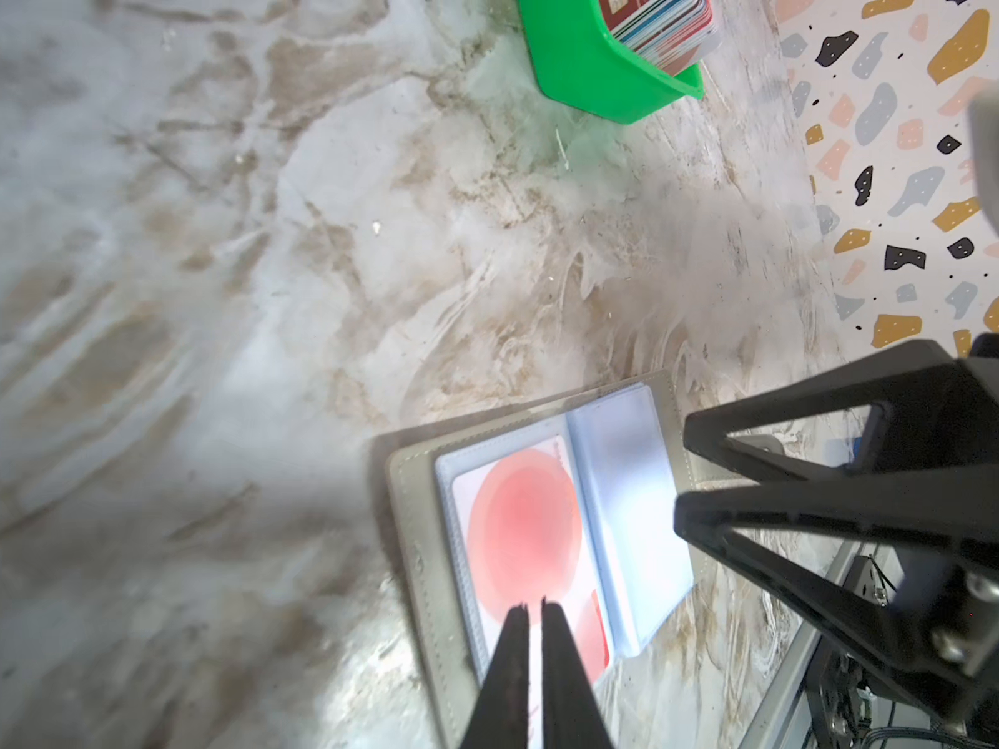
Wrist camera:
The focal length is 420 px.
Q1. For alignment with the small green tray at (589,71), what lateral step should the arm take, in mm?
A1. Right: 26 mm

Q2. Project the fingertip-to-small green tray vector onto the approach axis: how long is it, in mm?
A2. 159 mm

